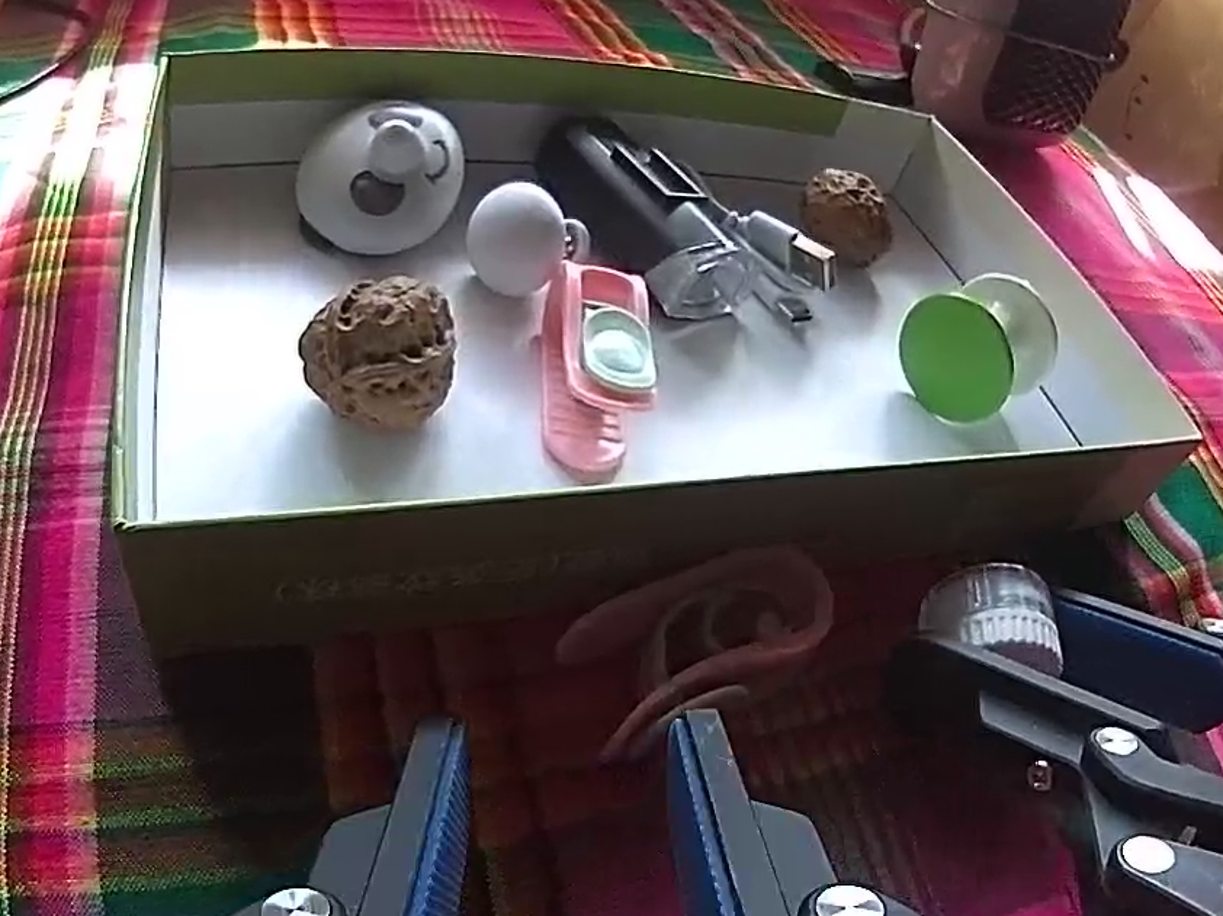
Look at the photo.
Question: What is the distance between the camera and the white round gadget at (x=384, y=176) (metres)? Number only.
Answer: 0.193

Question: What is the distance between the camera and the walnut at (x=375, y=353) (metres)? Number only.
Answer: 0.151

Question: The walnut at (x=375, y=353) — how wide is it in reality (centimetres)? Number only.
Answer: 2.8

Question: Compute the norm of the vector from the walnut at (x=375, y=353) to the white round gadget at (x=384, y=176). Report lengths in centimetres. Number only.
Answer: 6.6

